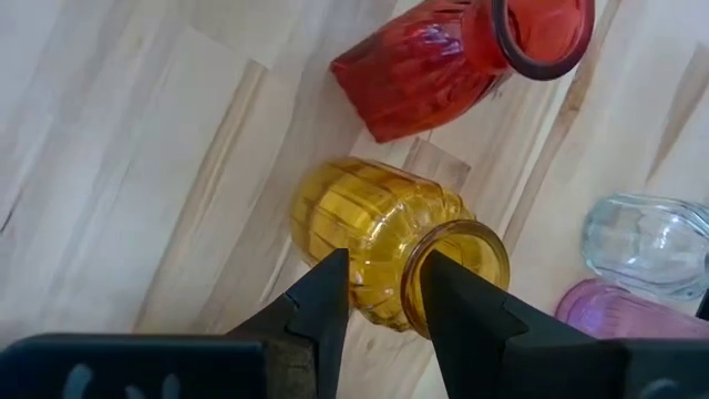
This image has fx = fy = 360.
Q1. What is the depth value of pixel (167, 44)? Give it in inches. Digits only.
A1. 6.6

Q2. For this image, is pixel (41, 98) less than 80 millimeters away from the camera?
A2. No.

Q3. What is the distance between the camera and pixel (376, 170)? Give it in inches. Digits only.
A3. 5.9

